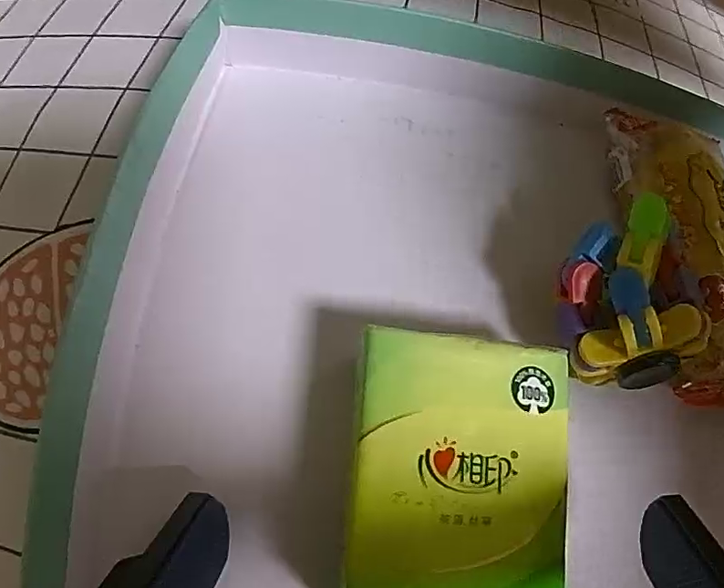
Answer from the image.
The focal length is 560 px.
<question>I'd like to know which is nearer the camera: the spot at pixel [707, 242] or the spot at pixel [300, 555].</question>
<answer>spot at pixel [300, 555]</answer>
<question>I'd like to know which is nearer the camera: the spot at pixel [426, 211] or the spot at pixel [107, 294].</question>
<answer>spot at pixel [107, 294]</answer>
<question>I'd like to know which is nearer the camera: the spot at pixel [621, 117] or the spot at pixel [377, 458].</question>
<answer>spot at pixel [377, 458]</answer>
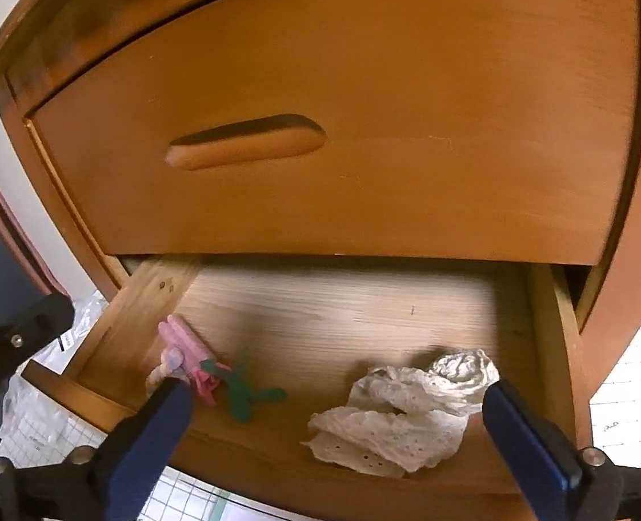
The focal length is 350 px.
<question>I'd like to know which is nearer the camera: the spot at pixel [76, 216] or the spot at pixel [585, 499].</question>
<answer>spot at pixel [585, 499]</answer>
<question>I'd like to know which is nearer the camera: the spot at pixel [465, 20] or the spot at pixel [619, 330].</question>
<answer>spot at pixel [465, 20]</answer>
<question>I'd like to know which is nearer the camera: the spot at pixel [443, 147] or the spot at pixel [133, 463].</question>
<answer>spot at pixel [133, 463]</answer>
